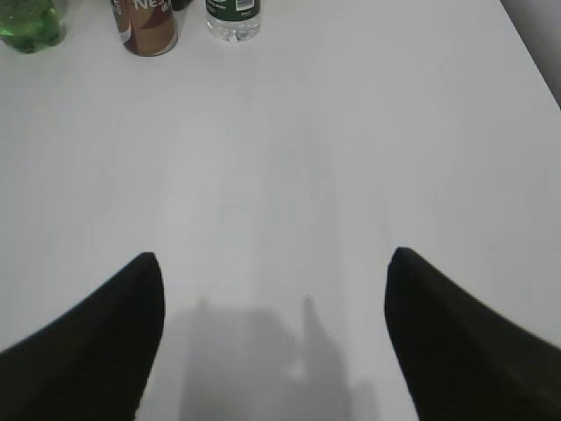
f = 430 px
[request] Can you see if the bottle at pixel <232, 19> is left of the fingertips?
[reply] yes
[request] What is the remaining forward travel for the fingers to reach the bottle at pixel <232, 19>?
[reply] 28.3 cm
